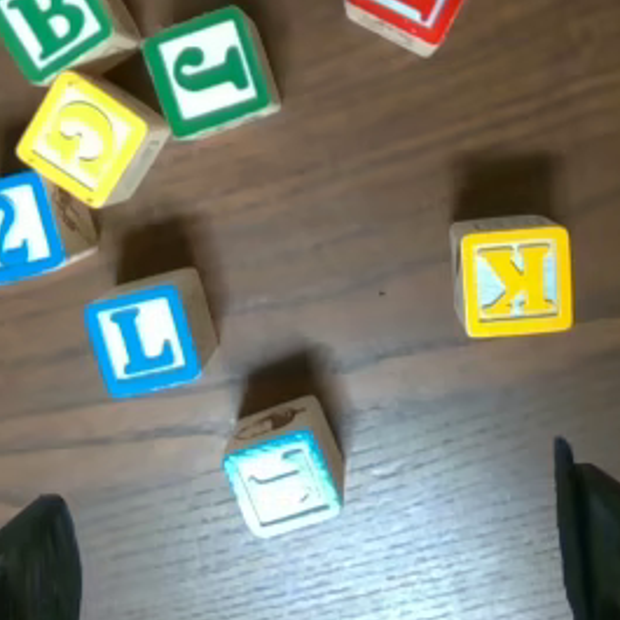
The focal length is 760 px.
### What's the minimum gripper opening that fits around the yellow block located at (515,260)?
0.031 m

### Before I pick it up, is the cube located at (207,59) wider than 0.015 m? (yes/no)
Yes

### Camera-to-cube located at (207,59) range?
0.212 m

